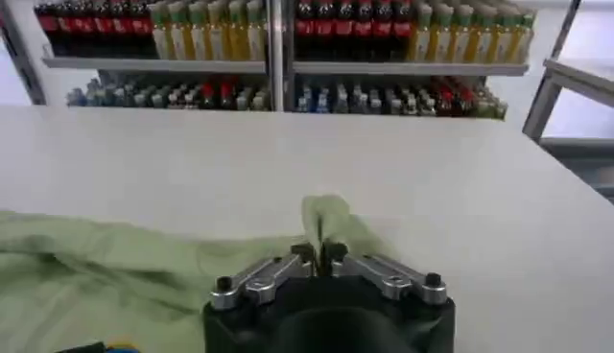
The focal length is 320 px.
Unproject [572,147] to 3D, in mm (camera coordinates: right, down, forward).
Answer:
(1690, -229, 2031)

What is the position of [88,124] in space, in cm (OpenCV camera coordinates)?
(-38.1, -10.0, 54.0)

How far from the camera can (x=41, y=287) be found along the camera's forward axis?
259 mm

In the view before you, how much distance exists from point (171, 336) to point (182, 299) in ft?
0.087

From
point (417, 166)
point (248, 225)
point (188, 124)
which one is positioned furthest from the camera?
point (188, 124)

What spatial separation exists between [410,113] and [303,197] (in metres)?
1.039

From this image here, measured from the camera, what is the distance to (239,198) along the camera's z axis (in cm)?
37.1

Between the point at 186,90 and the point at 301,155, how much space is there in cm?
115.8

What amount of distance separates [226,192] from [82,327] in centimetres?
18.9

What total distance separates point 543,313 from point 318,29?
115.8 cm

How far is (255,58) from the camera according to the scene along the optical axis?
1.225 meters

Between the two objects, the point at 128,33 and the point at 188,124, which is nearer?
the point at 188,124

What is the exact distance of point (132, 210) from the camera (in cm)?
35.0

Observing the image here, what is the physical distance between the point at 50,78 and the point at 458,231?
2466mm

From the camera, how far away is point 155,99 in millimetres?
1323

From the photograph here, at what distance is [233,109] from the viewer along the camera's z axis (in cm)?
132.5

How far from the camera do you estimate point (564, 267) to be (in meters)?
0.288

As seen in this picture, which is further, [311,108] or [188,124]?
[311,108]

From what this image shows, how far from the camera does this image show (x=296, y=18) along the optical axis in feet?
3.812

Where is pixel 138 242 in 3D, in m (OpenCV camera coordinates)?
(-0.147, 0.051, 0.270)

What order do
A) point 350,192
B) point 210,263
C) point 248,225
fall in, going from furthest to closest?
point 350,192 → point 248,225 → point 210,263

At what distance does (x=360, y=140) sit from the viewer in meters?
0.500

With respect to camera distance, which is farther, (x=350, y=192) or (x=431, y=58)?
(x=431, y=58)
